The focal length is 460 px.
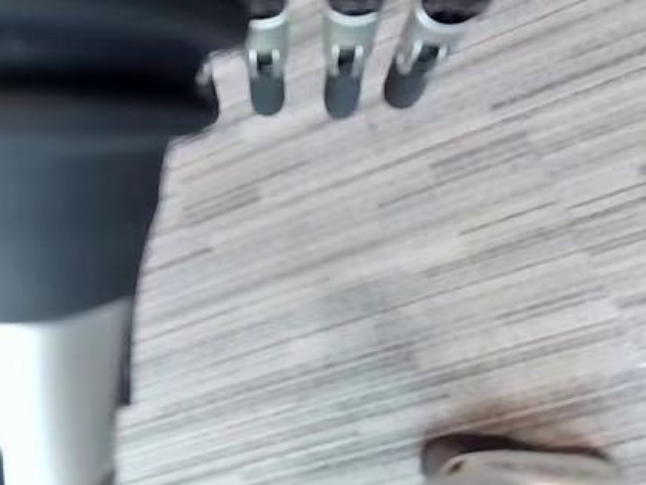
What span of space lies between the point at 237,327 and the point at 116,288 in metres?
0.559

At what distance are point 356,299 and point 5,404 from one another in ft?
1.765

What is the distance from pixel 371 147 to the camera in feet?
2.078

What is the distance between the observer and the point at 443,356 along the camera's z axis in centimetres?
56.1

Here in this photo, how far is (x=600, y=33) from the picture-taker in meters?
0.612

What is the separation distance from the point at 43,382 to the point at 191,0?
0.057 meters

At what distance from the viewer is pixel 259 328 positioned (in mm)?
608

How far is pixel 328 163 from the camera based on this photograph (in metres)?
0.640

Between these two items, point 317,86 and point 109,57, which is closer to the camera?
point 109,57

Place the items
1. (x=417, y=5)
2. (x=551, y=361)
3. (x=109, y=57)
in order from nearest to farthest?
(x=109, y=57) < (x=417, y=5) < (x=551, y=361)

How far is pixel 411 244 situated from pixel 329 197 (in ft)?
0.404

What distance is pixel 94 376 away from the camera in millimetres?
70

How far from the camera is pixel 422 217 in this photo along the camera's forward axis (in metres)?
0.599

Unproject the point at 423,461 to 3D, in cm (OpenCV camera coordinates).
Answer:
(10.9, 24.1, 54.1)

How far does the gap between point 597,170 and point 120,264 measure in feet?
2.029

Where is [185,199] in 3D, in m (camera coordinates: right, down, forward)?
(-0.208, -0.065, 0.673)

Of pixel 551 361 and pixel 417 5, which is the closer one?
pixel 417 5

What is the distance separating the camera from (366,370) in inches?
22.55

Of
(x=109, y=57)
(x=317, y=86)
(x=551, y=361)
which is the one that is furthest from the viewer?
(x=317, y=86)

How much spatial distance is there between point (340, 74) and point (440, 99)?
522 millimetres

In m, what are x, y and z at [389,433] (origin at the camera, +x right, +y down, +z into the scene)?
(0.074, 0.217, 0.554)

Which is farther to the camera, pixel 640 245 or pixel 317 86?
pixel 317 86

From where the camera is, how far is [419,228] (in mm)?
597
